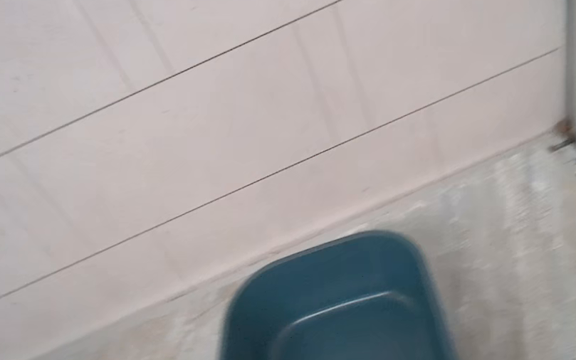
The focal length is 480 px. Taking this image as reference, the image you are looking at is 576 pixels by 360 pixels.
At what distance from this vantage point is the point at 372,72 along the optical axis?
18.22 inches

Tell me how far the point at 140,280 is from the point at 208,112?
0.203m

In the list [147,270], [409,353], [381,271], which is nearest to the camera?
[409,353]

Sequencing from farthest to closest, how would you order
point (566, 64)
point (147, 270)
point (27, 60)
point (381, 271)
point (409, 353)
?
point (147, 270)
point (566, 64)
point (27, 60)
point (381, 271)
point (409, 353)

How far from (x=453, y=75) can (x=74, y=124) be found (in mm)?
355

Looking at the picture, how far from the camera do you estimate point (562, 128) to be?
0.498 meters

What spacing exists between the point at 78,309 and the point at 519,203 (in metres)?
0.481

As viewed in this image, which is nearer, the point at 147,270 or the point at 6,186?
the point at 6,186

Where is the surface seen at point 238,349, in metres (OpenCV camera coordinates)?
(-0.037, 0.125, 0.371)

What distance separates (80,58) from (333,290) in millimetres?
278

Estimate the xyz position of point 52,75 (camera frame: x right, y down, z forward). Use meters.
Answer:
(-0.190, -0.078, 0.435)

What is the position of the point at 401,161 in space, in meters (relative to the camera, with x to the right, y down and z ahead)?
(0.126, -0.015, 0.514)

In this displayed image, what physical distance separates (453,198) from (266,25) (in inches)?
9.34

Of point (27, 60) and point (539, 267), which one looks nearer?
point (539, 267)

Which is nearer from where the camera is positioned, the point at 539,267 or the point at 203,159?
the point at 539,267

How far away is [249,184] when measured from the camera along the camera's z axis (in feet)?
1.672

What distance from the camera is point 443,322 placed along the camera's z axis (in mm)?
291

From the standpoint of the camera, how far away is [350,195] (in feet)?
1.734

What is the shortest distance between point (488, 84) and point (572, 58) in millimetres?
83

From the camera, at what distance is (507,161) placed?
48.2cm

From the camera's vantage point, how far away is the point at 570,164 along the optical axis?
0.446 meters

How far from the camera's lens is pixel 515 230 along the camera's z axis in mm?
409

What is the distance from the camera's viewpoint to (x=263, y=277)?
40.3 centimetres
